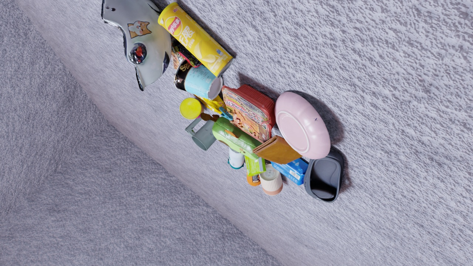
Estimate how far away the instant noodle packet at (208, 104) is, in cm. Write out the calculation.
Opposite edges: (194, 95), (225, 107)
True size ~ 11.2 cm
Size in pixels = sqrt((225 - 194)**2 + (107 - 95)**2) = 33 px
Focal length ~ 340 px
Distance = focal length * true size / size in pixels = 340 * 11.2 / 33 = 115.4 cm
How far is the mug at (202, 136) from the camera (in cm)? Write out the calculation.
Opposite edges: (193, 121), (214, 142)
True size ~ 12.2 cm
Size in pixels = sqrt((214 - 193)**2 + (142 - 121)**2) = 30 px
Distance = focal length * true size / size in pixels = 340 * 12.2 / 30 = 138.3 cm
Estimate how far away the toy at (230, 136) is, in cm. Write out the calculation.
Opposite edges: (200, 114), (254, 148)
True size ~ 21.0 cm
Size in pixels = sqrt((254 - 200)**2 + (148 - 114)**2) = 64 px
Distance = focal length * true size / size in pixels = 340 * 21.0 / 64 = 111.6 cm
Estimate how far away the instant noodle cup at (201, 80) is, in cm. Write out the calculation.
Opposite edges: (176, 71), (222, 87)
True size ~ 14.8 cm
Size in pixels = sqrt((222 - 176)**2 + (87 - 71)**2) = 49 px
Distance = focal length * true size / size in pixels = 340 * 14.8 / 49 = 102.7 cm
